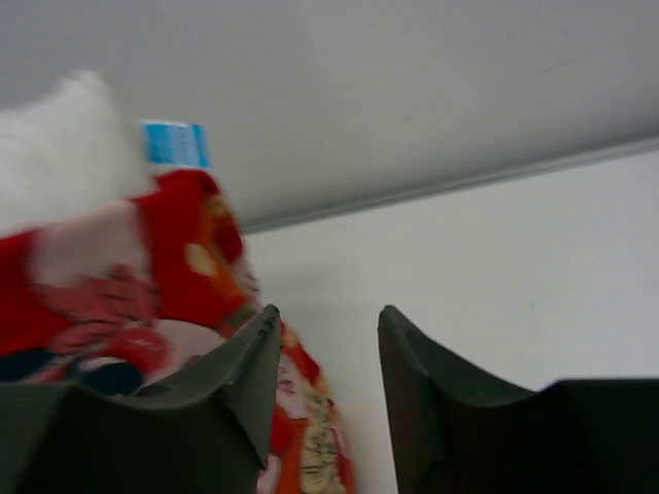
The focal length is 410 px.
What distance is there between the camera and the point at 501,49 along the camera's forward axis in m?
0.474

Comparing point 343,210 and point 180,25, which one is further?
point 343,210

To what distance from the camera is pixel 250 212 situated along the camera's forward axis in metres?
0.912

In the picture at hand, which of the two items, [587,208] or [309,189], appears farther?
[309,189]

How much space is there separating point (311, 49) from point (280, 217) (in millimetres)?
411

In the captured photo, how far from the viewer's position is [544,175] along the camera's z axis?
606 mm

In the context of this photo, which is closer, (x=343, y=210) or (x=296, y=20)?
(x=296, y=20)

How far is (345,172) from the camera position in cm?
72.9

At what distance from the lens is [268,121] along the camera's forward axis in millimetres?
647

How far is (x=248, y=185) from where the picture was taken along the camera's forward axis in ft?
2.690

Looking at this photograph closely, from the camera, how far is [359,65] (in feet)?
1.723

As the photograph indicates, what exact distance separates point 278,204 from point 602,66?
0.598 m

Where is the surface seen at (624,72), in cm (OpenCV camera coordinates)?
(34.4, -21.0, 47.5)

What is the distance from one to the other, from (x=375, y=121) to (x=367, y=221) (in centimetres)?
19.0

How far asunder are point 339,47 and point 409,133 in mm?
175

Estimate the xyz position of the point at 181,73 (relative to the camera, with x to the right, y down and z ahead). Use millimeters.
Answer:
(-222, -256, 583)

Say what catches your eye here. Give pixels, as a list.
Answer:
- pillowcase (191, 257)

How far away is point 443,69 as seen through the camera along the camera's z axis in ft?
1.677
